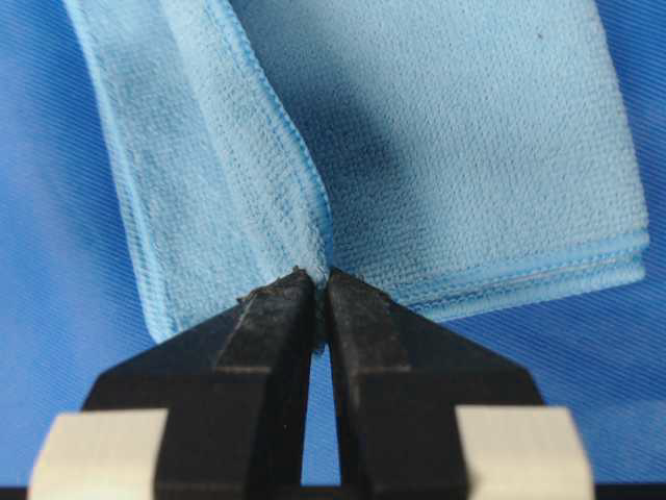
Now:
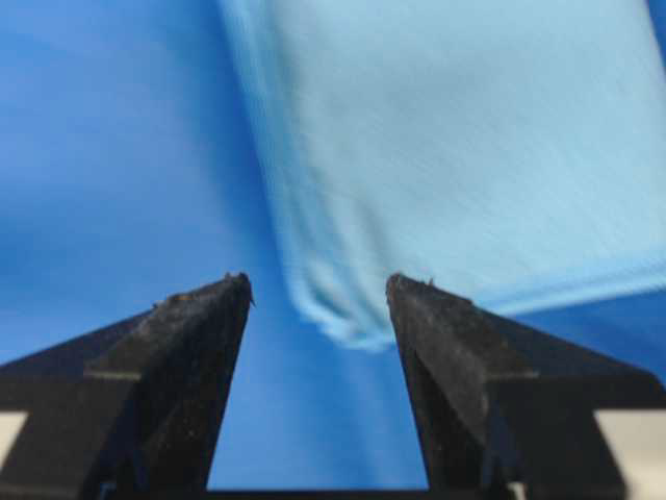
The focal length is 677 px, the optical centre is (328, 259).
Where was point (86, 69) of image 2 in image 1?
out of view
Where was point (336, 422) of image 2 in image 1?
hidden
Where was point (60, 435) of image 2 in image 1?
on the gripper
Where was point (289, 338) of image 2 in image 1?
hidden
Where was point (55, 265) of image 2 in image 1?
out of view
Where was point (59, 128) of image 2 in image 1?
out of view
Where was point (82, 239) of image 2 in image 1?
out of view
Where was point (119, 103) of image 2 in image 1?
out of view
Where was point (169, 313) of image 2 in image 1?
on the gripper
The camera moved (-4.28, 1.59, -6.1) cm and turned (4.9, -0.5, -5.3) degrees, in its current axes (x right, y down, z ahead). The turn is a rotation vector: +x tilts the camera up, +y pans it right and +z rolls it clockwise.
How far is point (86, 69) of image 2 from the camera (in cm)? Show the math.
Match in image 1: out of view, so can't triangulate
Depth by eye ≈ 27.4 cm
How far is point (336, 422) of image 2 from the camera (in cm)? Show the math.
Match in image 1: hidden, so can't triangulate
Depth by eye ≈ 26.9 cm
